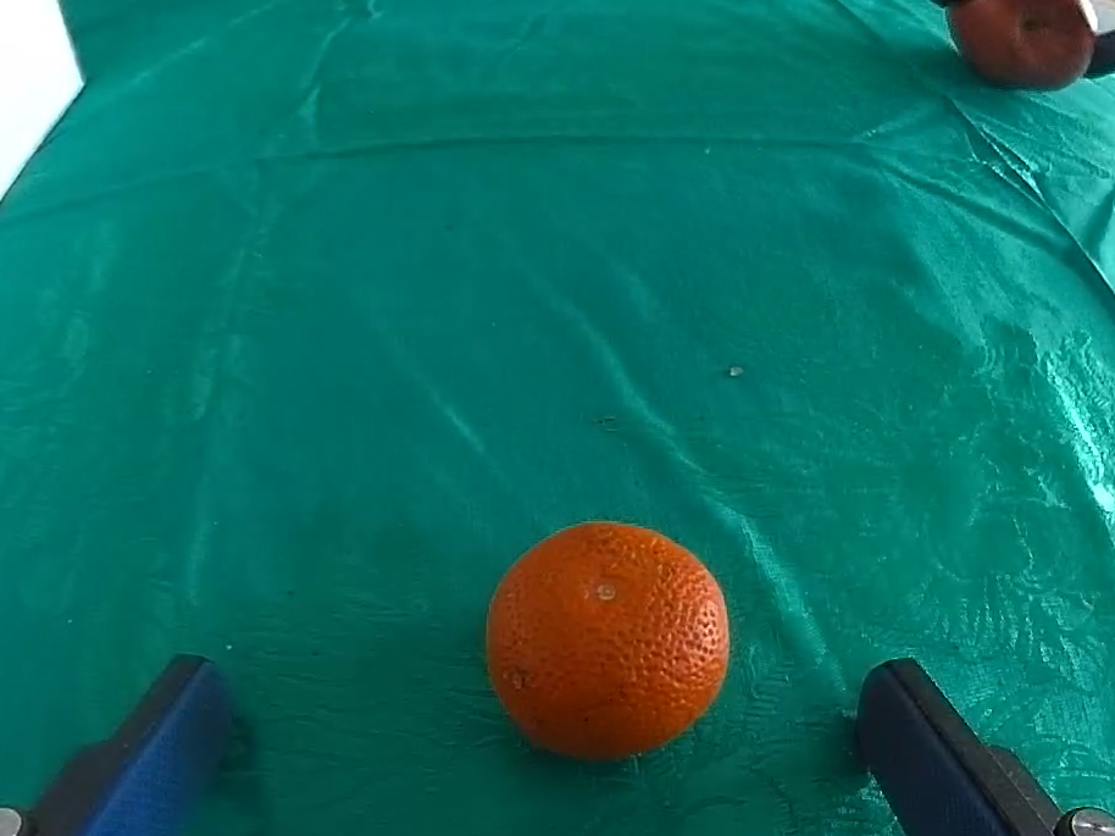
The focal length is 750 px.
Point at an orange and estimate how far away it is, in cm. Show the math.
Pixel: (608, 638)
Edge pixels: (486, 641), (730, 641)
Apparent span = 730 − 486 = 244 px
Physical span ≈ 3.3 cm
Distance = focal length × physical span / apparent span = 750 × 3.3 / 244 = 10.1 cm
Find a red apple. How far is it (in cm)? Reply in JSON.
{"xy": [1032, 34], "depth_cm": 22.1}
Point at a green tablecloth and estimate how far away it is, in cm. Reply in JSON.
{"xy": [550, 230], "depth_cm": 18.0}
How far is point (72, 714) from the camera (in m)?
0.107
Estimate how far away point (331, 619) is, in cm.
12.0
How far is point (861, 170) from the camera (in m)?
0.202
